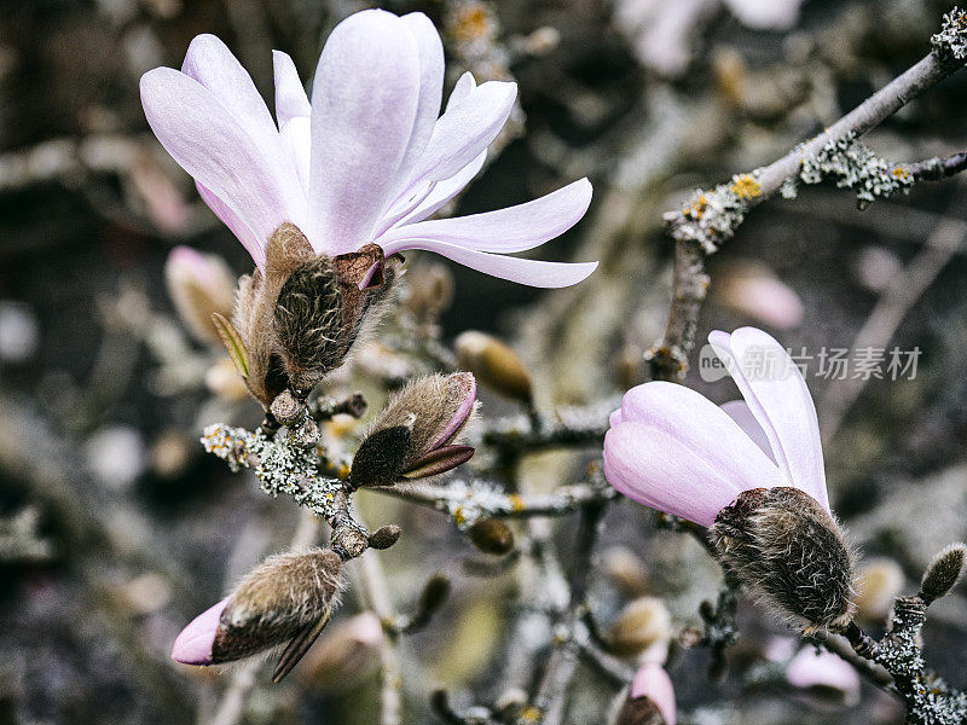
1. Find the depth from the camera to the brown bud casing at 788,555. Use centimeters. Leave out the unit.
14.4
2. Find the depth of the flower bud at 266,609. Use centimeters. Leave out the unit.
13.4
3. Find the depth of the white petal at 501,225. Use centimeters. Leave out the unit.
14.6
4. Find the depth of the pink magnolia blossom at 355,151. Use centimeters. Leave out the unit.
13.4
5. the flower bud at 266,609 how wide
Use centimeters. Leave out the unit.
1.4
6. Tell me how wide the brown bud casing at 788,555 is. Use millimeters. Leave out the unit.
16
